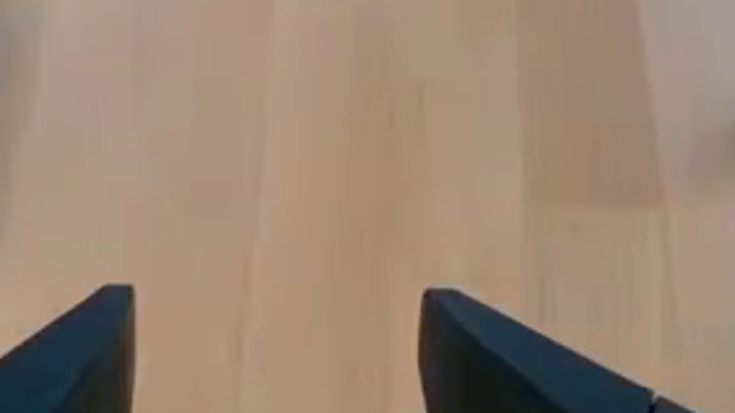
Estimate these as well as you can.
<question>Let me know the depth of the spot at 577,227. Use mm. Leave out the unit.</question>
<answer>314</answer>
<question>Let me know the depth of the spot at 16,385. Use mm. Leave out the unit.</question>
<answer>71</answer>
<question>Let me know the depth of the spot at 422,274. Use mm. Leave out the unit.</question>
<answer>301</answer>
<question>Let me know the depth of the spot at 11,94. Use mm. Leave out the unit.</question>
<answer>310</answer>
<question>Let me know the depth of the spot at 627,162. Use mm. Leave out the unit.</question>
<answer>325</answer>
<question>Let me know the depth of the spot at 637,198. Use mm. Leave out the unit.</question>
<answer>321</answer>
